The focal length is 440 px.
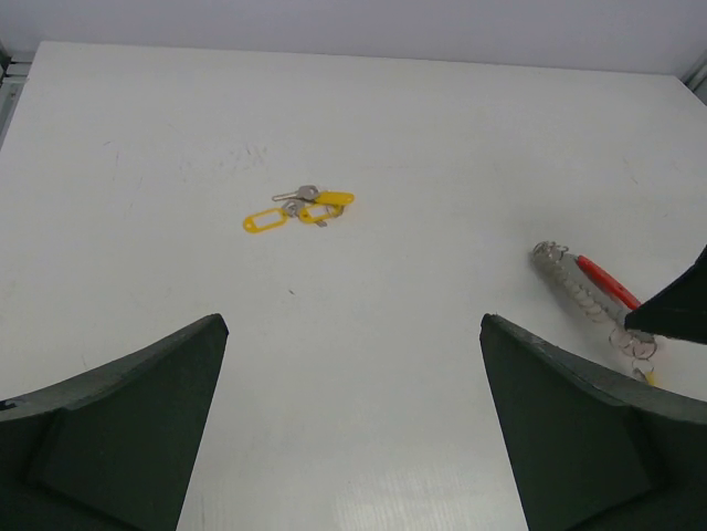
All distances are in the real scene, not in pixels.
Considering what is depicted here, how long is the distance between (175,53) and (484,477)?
65.7 centimetres

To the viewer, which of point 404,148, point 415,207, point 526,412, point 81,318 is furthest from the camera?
point 404,148

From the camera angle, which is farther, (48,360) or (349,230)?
(349,230)

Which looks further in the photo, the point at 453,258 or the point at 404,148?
the point at 404,148

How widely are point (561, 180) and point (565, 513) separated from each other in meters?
0.580

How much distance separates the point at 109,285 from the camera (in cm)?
40.0

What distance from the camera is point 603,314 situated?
44.7 cm

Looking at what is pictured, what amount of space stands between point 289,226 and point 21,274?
0.831 ft

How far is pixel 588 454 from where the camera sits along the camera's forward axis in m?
0.081

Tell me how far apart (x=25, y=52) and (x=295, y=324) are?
55.5 cm

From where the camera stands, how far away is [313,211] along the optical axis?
0.486 meters

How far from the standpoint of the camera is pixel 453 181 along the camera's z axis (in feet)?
1.816

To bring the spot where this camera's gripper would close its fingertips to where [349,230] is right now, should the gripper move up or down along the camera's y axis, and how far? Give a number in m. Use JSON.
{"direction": "up", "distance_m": 0.063}

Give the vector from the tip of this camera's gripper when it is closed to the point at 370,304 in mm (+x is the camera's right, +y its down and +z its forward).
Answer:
(16, 15, 282)

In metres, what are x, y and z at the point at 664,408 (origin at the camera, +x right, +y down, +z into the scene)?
(0.050, 0.022, 0.069)

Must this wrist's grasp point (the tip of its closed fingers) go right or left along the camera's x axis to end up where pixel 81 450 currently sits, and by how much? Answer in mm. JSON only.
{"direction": "left", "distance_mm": 45}

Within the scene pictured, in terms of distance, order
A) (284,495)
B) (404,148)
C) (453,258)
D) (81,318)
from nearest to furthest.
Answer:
1. (284,495)
2. (81,318)
3. (453,258)
4. (404,148)

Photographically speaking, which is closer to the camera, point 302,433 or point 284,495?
point 284,495

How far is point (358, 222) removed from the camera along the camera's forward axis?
1.607 ft

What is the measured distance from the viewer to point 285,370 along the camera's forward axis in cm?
38.1

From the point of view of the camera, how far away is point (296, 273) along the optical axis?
0.438m

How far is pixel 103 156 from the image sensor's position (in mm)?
486

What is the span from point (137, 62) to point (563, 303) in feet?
2.062

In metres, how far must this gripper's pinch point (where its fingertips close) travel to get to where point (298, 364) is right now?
0.250

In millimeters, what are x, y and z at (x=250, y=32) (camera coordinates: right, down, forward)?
(-154, -349, 626)

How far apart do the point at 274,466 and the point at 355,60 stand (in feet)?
1.948

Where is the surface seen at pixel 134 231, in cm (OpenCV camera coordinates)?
(-22.5, -4.1, 43.7)
